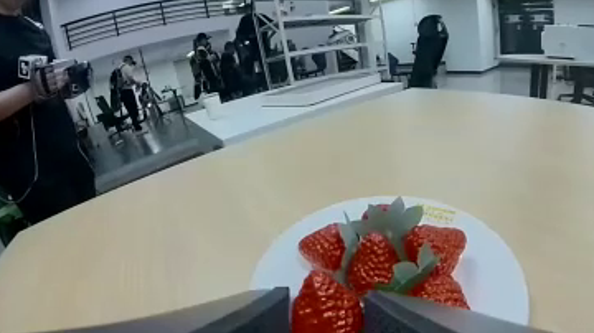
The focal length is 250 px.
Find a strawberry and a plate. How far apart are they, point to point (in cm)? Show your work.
Strawberry: pixel (322, 246), depth ≈ 13.1 cm
Plate: pixel (490, 279), depth ≈ 10.8 cm
Offset in the image plane ≈ 8.7 cm
Depth offset = 13.1 - 10.8 = 2.3 cm
Total distance = √(offset in the image plane² + depth offset²) = √(8.7² + 2.3²) = 9.0 cm
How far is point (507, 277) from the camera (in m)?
0.10
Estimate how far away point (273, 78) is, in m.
3.34
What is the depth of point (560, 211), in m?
0.15
